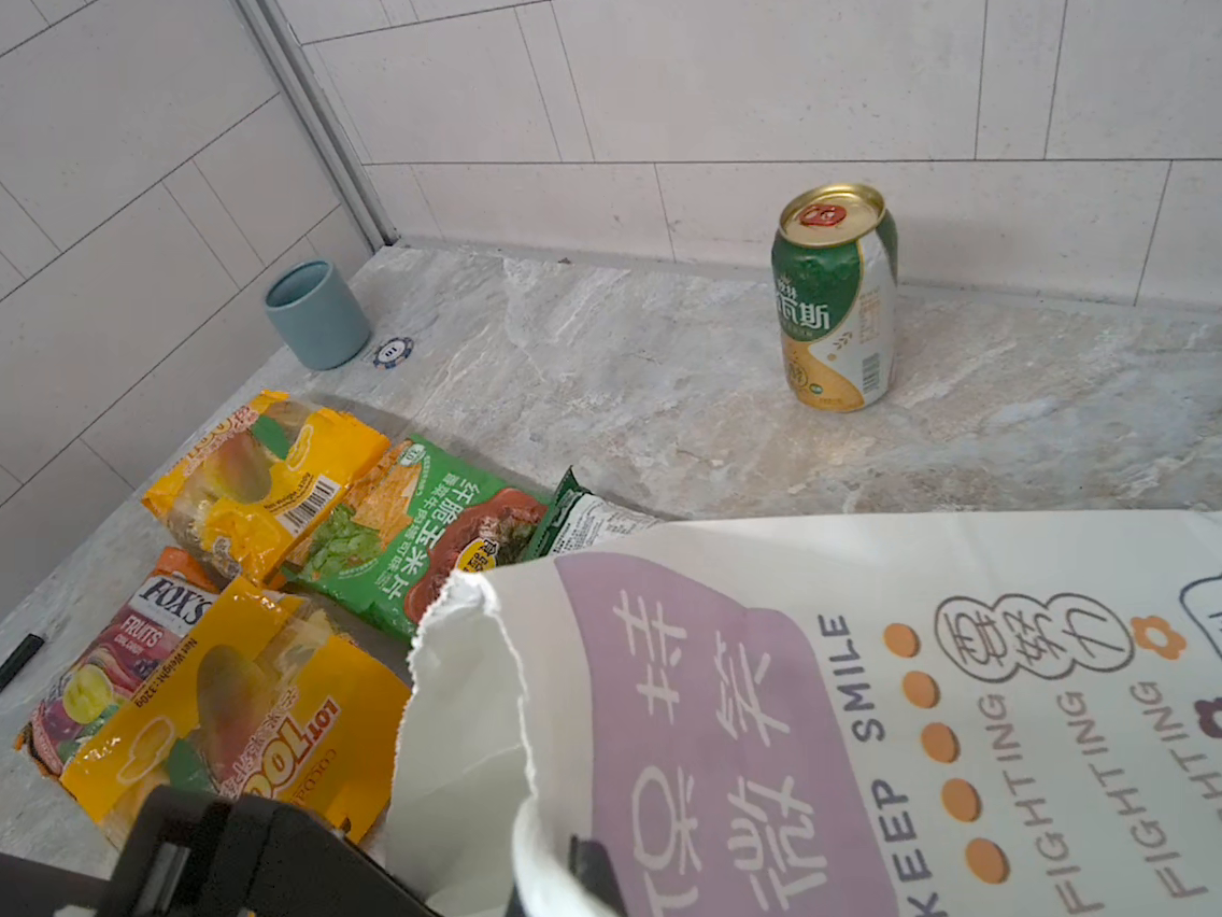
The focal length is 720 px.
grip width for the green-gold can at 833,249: 0.062 m
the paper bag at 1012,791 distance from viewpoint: 0.156 m
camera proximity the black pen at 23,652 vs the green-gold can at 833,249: the green-gold can
